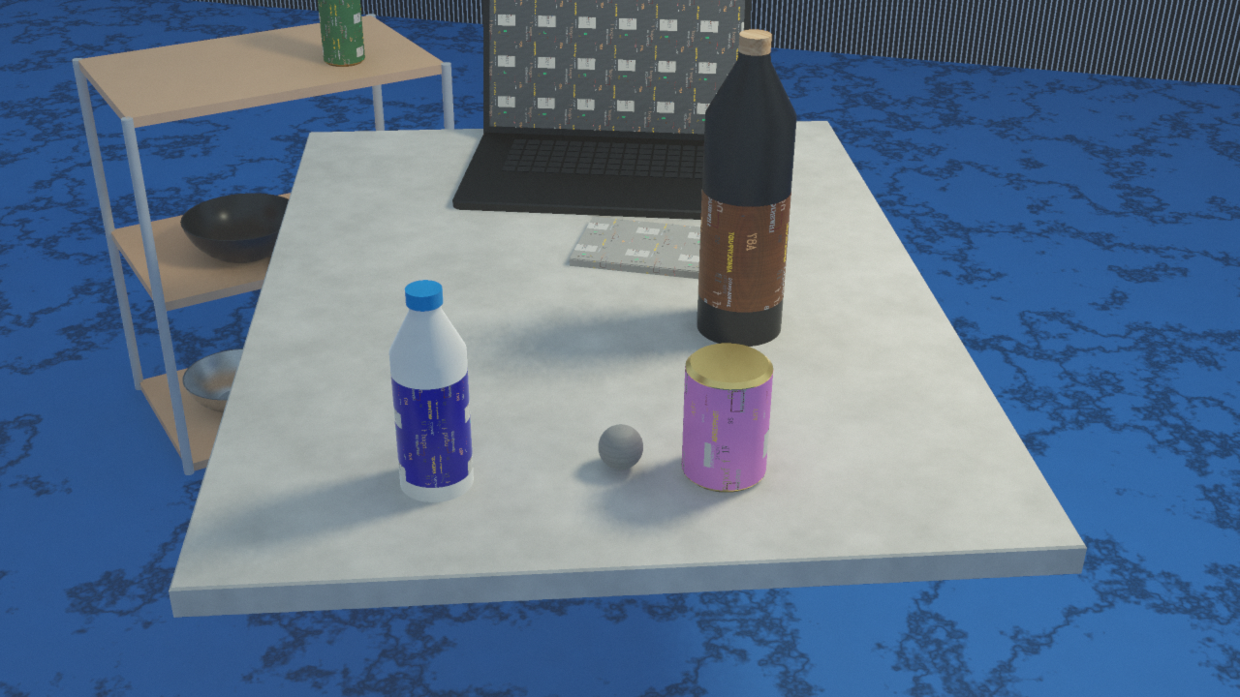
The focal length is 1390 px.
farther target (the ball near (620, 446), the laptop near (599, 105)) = The laptop.
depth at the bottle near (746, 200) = 133 cm.
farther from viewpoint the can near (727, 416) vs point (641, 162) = Point (641, 162).
